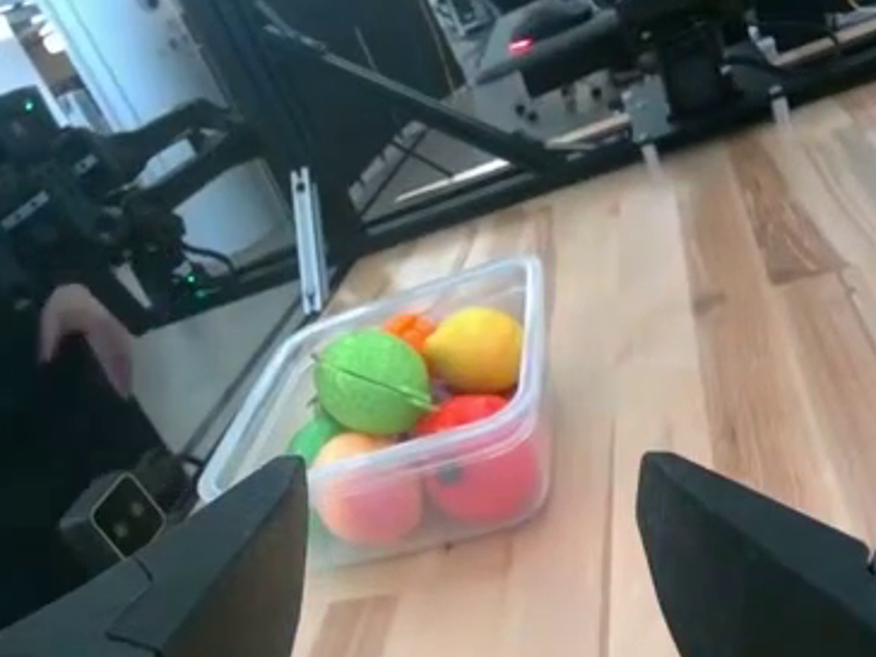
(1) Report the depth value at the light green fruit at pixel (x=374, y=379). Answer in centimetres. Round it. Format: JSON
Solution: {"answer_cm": 36}
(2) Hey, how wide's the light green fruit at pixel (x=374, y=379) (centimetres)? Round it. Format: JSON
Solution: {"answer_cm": 5}
